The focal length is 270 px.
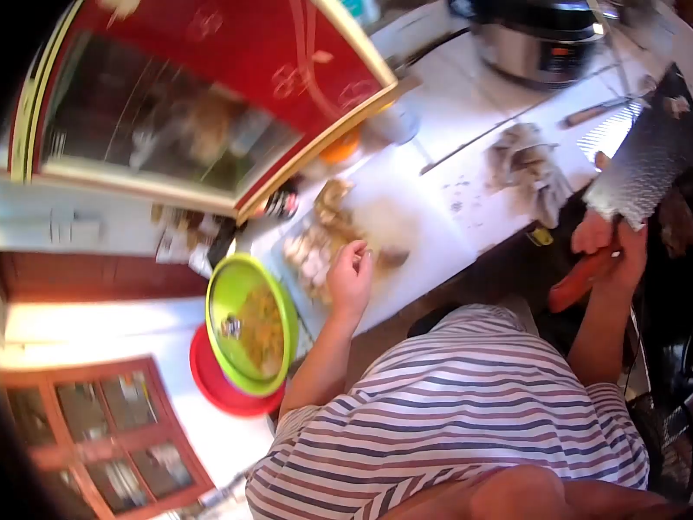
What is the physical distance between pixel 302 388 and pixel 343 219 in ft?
1.077

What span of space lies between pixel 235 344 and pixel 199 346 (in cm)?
103.8

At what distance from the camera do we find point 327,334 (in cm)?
40.3

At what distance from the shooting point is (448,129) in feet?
1.629

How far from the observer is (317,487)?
0.155m

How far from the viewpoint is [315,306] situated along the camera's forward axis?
2.051 ft

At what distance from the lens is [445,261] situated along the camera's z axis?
0.471 m

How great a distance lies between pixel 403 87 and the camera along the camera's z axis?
0.386m

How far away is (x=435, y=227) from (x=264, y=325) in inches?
19.30

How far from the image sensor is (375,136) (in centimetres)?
52.1

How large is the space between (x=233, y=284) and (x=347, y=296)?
44.9 cm

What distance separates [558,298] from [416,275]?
29.7 cm

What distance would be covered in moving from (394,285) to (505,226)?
0.243 metres

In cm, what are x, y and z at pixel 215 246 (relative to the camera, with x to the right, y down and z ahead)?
(-41.1, -4.1, 75.8)

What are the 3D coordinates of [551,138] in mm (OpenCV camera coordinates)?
(384, -239, 358)

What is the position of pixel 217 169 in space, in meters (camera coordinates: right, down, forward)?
(-0.381, -0.255, 0.673)

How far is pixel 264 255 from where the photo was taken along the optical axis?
731mm

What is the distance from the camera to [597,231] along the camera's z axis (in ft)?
0.529
